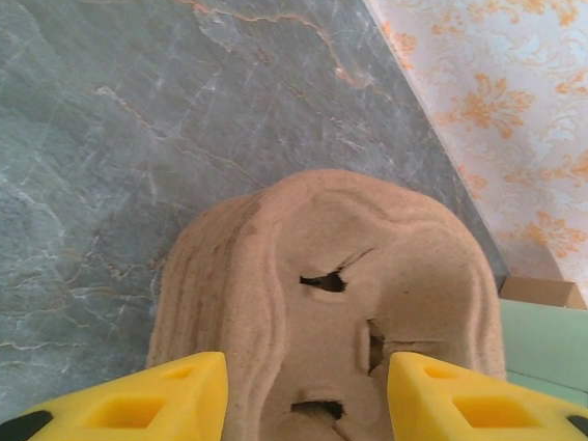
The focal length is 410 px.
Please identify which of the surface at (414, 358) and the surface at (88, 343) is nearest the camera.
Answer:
the surface at (414, 358)
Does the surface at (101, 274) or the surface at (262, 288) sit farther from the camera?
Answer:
the surface at (101, 274)
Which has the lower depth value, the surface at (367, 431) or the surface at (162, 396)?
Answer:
the surface at (162, 396)
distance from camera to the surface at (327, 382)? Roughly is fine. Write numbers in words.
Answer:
fifteen centimetres
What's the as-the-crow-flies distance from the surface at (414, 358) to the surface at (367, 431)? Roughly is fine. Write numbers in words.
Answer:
eight centimetres
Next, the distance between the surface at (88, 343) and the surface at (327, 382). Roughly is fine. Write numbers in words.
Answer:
ten centimetres
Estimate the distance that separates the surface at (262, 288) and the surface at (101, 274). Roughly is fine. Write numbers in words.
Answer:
eleven centimetres
